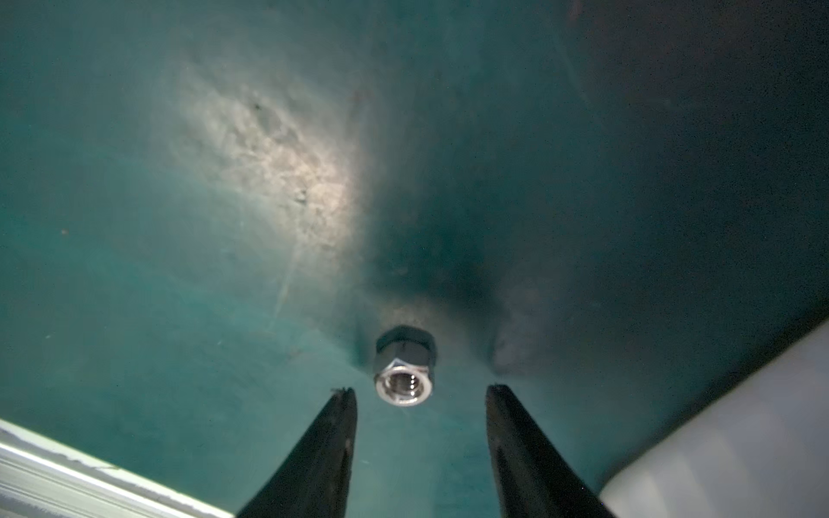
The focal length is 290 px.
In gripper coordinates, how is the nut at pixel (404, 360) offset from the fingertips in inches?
Left by 0.1 in, up by 0.8 in, forward by 0.2 in
